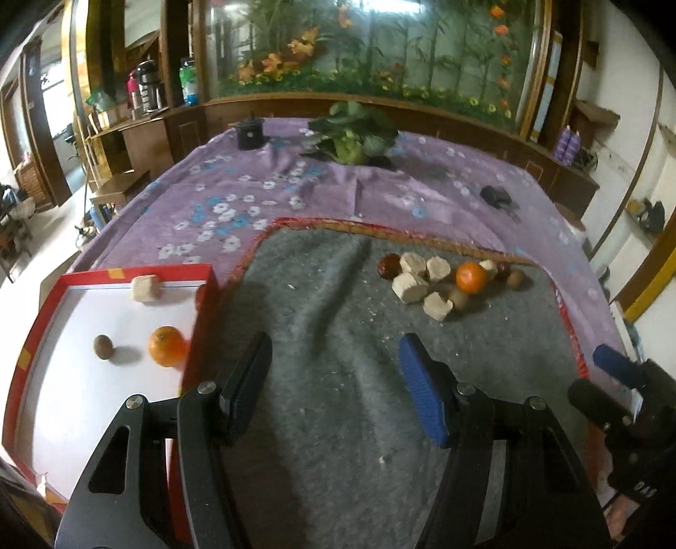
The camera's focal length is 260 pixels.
how far between the grey mat near (330, 380) and the beige chunk near (144, 287)
Options: 66cm | 20cm | 36cm
=> 20cm
ok so the green plant near (352, 135) and the beige chunk near (144, 287), which one is further away from the camera in this shot
Options: the beige chunk | the green plant
=> the green plant
What is the depth value of the grey mat near (330, 380)?
Options: 7cm | 4cm | 19cm | 11cm
=> 19cm
Is the purple flowered cloth near (295, 199) in front of pixel (408, 463), as seen from the camera?
Options: Yes | No
=> No
I'd like the distance from the camera to the black box near (249, 132).
Options: 46cm | 74cm
=> 46cm
Of pixel (318, 200) and pixel (370, 75), which one is farther from the camera?
Options: pixel (370, 75) | pixel (318, 200)
=> pixel (370, 75)
Can you tell me whether pixel (438, 256) or pixel (546, 203) is closer to the camera?
Options: pixel (438, 256) | pixel (546, 203)
=> pixel (438, 256)
Quick one: depth of pixel (519, 290)?
Options: 26cm | 12cm
=> 26cm
